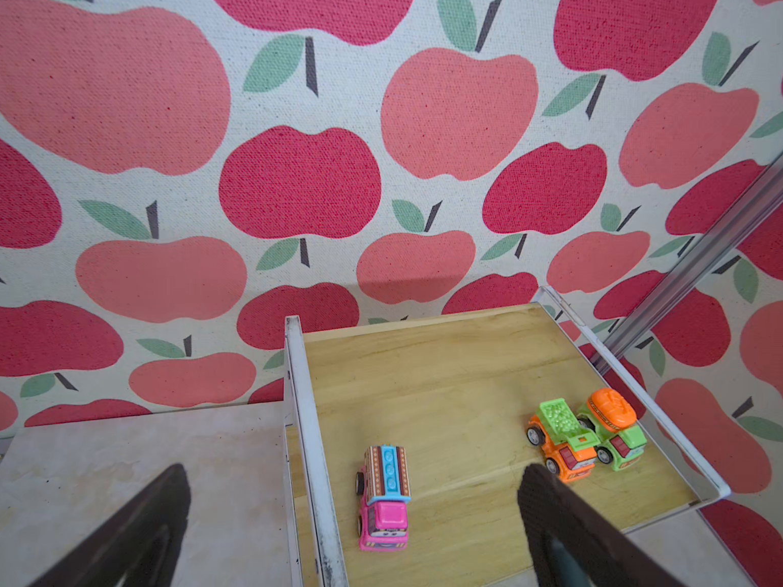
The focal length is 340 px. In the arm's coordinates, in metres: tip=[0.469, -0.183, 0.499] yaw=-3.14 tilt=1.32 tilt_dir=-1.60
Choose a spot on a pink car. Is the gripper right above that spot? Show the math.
Pink car: pixel (382, 486)
Going straight down, the gripper lands at: (324, 584)
Gap right in the image ≈ 0.032 m
Gap up in the image ≈ 0.042 m
Image right, in the arm's axes = (cos(yaw), sin(yaw)) = (cos(-3.14), sin(-3.14)) = (-1.000, -0.002)
Image up, in the arm's axes = (-sin(yaw), cos(yaw)) = (0.002, -1.000)
Move = gap right × image right + gap up × image up = 0.032 × (-1.000, -0.002) + 0.042 × (0.002, -1.000) = (-0.032, -0.042) m
Target = tip + move = (0.469, -0.183) + (-0.032, -0.042) = (0.437, -0.225) m
Distance to move = √((-0.032)² + (-0.042)²) = 0.053 m
Lined up (within 0.02 m)? 0.053 ≥ 0.02, so no
